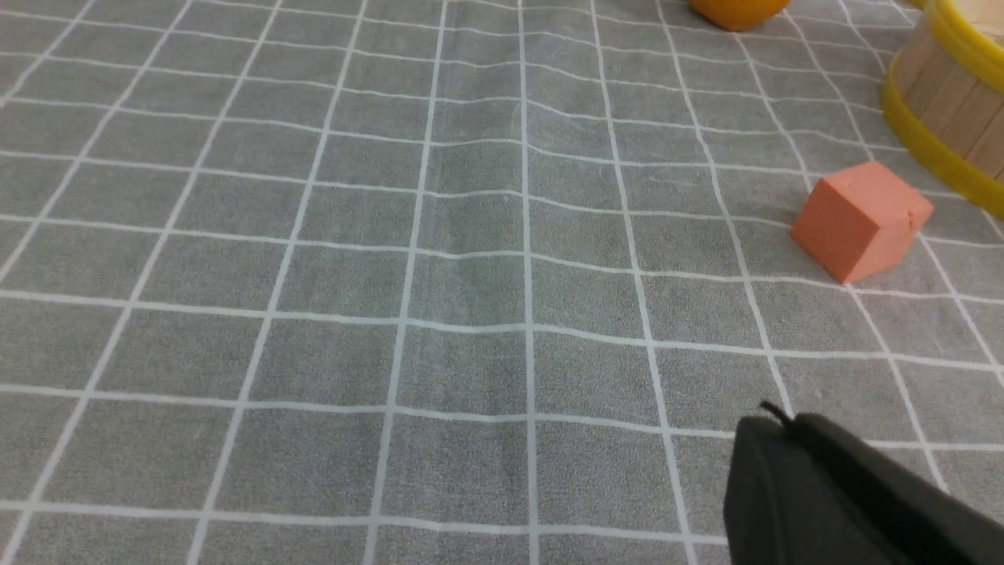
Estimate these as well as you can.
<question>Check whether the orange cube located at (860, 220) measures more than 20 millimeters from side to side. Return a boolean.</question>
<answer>True</answer>
